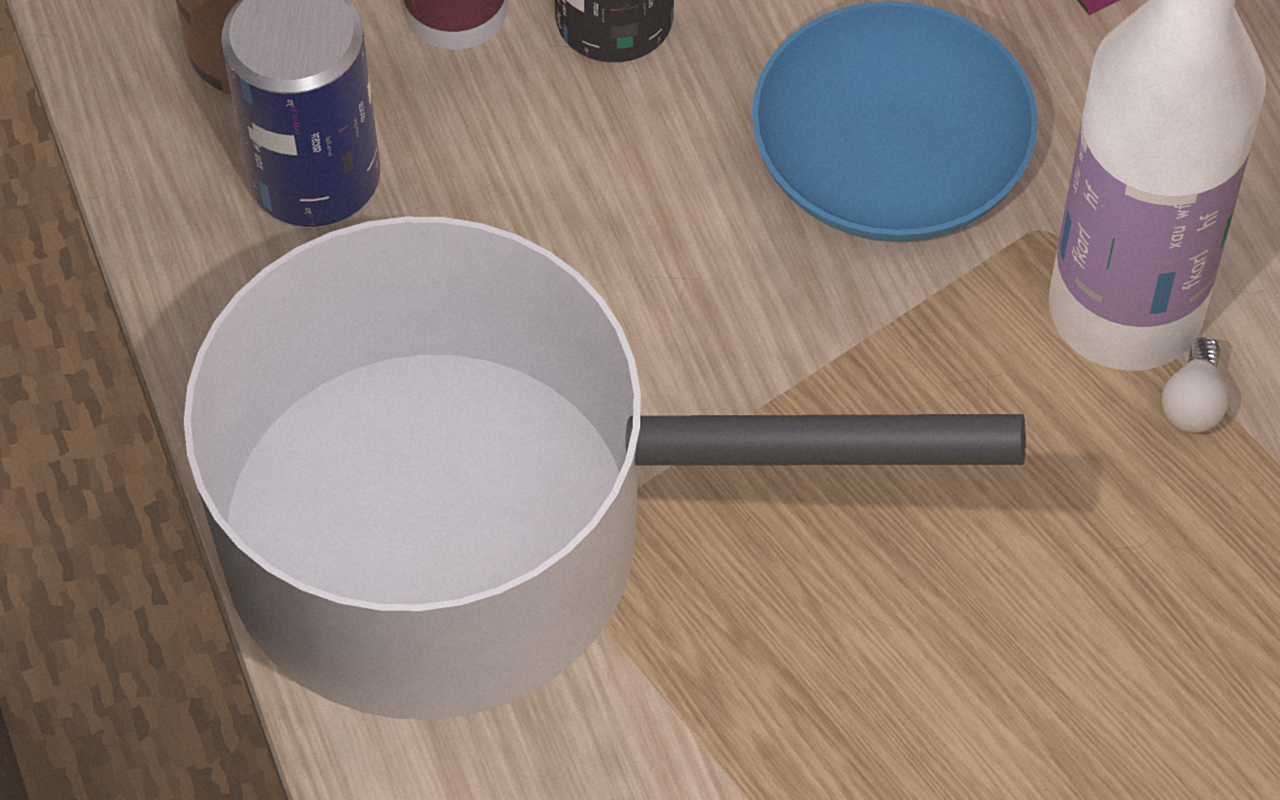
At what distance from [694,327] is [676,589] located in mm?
143

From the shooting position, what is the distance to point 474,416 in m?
1.57

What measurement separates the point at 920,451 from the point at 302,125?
346 millimetres

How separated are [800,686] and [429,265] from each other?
258mm

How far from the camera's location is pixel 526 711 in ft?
4.92

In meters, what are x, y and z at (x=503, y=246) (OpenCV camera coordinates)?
(-0.062, -0.070, 1.498)

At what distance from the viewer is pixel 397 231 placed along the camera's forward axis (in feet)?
4.92

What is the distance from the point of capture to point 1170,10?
1.39 m

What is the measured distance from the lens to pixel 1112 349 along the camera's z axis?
62.00 inches

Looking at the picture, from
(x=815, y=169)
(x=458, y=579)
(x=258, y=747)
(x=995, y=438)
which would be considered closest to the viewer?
(x=995, y=438)

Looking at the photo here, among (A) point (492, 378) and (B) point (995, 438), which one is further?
(A) point (492, 378)

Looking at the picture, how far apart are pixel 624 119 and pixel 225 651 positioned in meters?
0.91

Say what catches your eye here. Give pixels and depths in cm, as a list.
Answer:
- bulb (1197, 390): 154.7 cm
- pot (458, 461): 156.0 cm

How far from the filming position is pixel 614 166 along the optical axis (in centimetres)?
165.0

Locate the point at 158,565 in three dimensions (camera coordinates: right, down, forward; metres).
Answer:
(-0.364, 0.125, 2.496)

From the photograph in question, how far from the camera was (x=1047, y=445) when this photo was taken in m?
1.57

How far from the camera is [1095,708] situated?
1.50 metres

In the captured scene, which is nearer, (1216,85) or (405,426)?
(1216,85)
